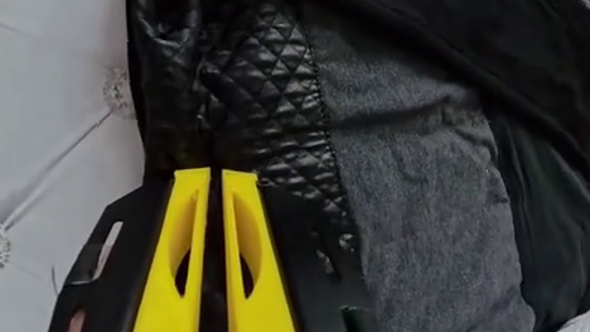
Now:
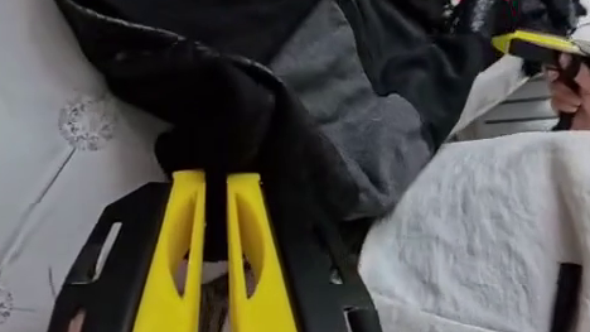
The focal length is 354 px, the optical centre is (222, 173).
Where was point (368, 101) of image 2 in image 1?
[513, 295]
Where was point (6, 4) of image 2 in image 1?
[101, 193]
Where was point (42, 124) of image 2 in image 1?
out of view
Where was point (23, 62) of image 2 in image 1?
hidden
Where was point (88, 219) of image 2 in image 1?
out of view
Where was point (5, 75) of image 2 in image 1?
hidden
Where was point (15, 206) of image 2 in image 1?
out of view
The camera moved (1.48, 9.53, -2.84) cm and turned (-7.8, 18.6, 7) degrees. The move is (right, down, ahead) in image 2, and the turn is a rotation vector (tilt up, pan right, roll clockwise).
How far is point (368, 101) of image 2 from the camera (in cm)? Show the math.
Same point in image 1: (513, 295)
Lens distortion: too large to triangulate
Depth ≈ 28.3 cm
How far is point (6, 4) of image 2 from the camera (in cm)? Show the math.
Same point in image 1: (101, 193)
Lens distortion: too large to triangulate
Depth ≈ 16.7 cm
